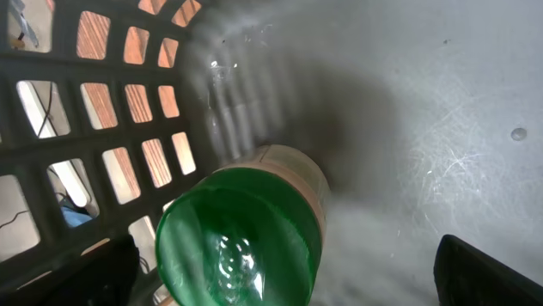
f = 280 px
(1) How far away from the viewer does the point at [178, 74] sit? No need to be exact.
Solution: around 17 centimeters
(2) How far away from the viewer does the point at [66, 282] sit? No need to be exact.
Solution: around 7 centimeters
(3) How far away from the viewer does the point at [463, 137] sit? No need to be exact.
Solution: around 15 centimeters
